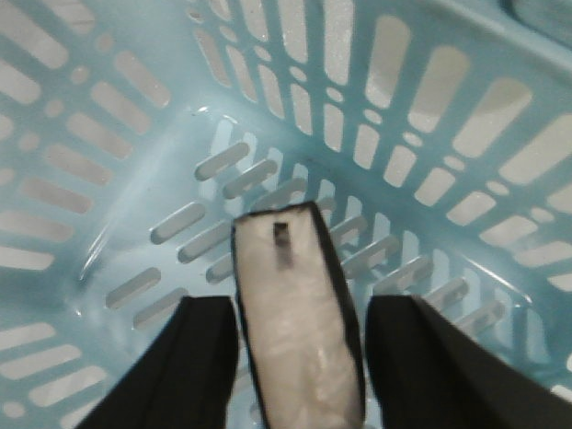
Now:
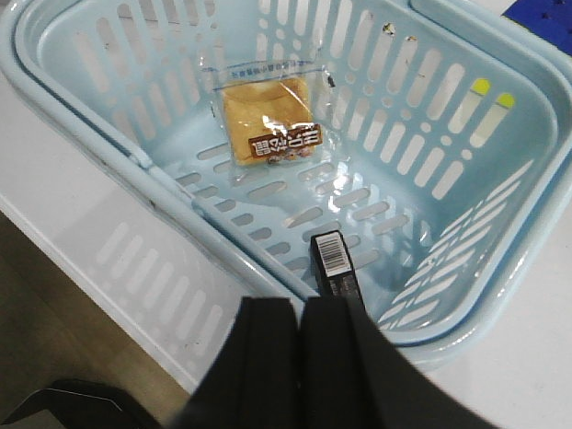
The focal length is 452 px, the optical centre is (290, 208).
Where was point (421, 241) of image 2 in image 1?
[531, 352]
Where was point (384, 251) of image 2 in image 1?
hidden
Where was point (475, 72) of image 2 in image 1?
out of view
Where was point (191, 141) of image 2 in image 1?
[138, 212]
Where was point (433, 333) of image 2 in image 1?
out of view
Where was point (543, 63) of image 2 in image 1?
out of view
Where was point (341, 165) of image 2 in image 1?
[380, 219]
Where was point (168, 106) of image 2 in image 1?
[75, 187]
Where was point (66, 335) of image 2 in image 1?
hidden
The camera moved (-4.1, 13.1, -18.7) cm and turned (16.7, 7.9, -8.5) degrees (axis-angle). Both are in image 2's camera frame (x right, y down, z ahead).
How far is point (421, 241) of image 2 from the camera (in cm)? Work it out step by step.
Match in image 1: (531, 352)
Lens distortion: small
Without the rotation = (531, 352) rotated by (-16.7, -7.9, 8.5) degrees = (451, 537)
Parallax in y = 537 - 241 = 296 px
Pixels from centre = 537 - 208 = 329 px
Depth = (focal length * move down - pixels from centre * move ahead) / parallax = (452 * 13.1 - 329 * (-18.7)) / 296 = (5921.2 - (-6152.3)) / 296 = 12073.5 / 296 = 40.8 cm
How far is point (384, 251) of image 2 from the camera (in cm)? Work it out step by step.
Match in image 1: hidden, so can't triangulate
Depth by eye ≈ 40.5 cm
